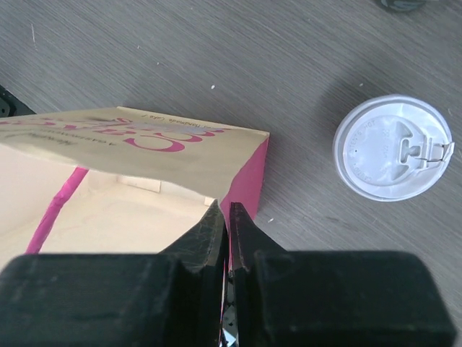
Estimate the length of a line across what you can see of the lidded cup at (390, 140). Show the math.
Physical size ~ 8.9 cm
Opposite edges: (376, 97), (409, 198)
Size in the image = sqrt((409 - 376)**2 + (198 - 97)**2) = 106 px
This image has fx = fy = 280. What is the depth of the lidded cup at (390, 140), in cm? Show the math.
Depth = focal length * physical size / size in the image = 280 * 8.9 / 106 = 23.5 cm
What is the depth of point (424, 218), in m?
0.326
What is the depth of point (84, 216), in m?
0.308
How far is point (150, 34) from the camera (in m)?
0.360
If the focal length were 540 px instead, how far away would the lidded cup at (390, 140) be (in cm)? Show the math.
Depth = focal length * physical size / size in the image = 540 * 8.9 / 106 = 45.3 cm
